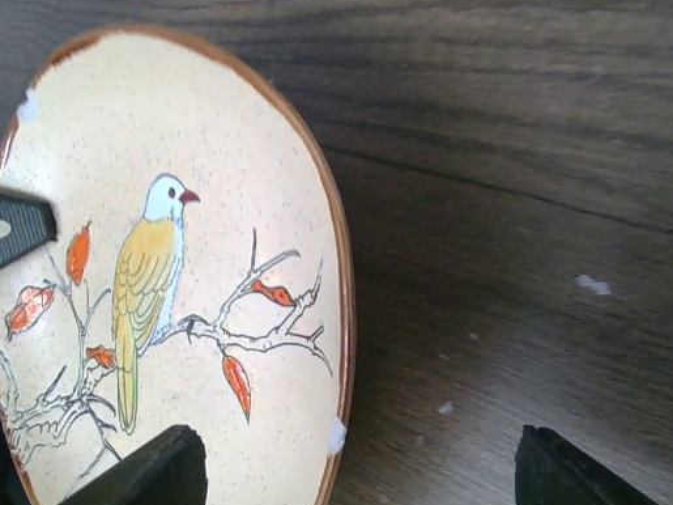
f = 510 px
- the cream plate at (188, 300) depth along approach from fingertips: 3.2 in.
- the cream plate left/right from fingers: Left by 2.3 in.
